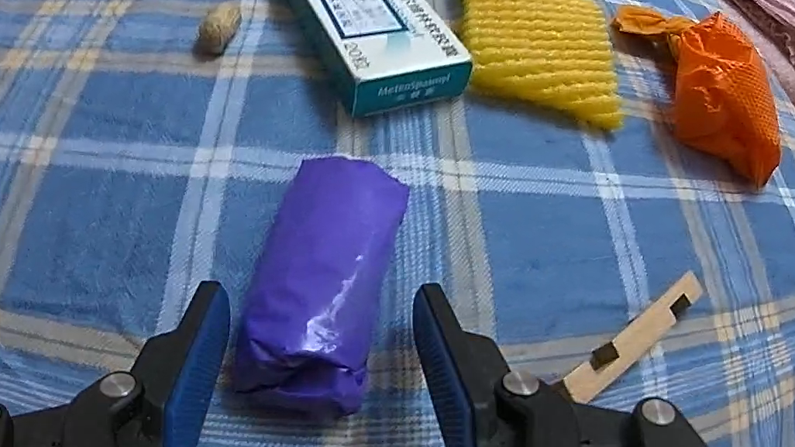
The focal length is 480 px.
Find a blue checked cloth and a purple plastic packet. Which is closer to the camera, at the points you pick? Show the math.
Blue checked cloth: at (63, 174), depth ~ 14.8 cm
Purple plastic packet: at (313, 297), depth ~ 11.0 cm
Compare the depths: 11.0 < 14.8
Closer to the camera: purple plastic packet
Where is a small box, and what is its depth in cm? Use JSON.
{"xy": [386, 49], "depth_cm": 16.7}
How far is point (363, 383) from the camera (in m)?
0.105
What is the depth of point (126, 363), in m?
0.116
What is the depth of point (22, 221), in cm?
13.6
